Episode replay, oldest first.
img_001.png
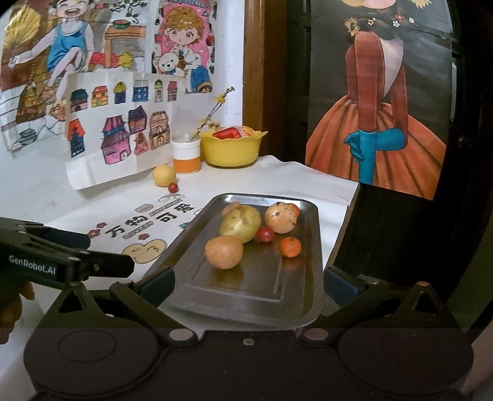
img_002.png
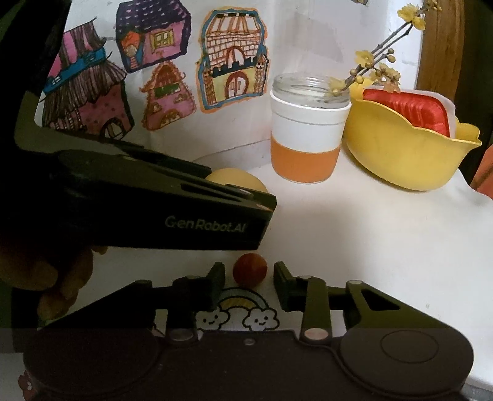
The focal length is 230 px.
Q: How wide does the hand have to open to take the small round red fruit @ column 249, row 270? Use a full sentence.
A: To grasp the small round red fruit @ column 249, row 270, the gripper must open about 1.0 inches.
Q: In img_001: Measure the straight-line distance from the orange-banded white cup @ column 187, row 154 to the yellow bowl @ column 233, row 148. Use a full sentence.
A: The orange-banded white cup @ column 187, row 154 and the yellow bowl @ column 233, row 148 are 5.1 inches apart.
